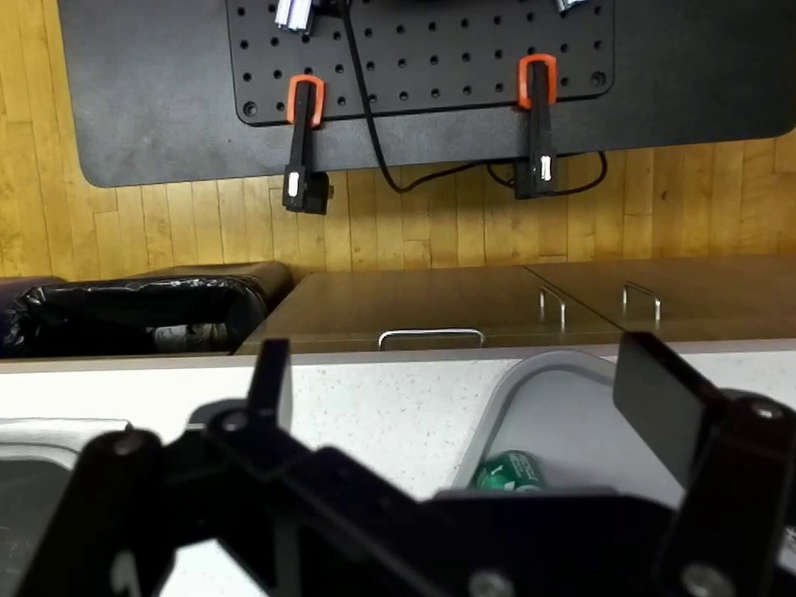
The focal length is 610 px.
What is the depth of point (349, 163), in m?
0.513
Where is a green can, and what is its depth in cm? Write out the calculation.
Position in the image: (508, 471)
Endpoints: (477, 470), (540, 470)
Apparent span = 540 - 477 = 63 px
True span ≈ 5.1 cm
Depth = focal length × true span / apparent span = 610 × 5.1 / 63 = 49.4 cm
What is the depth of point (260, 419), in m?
0.119
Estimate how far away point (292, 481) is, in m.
0.092
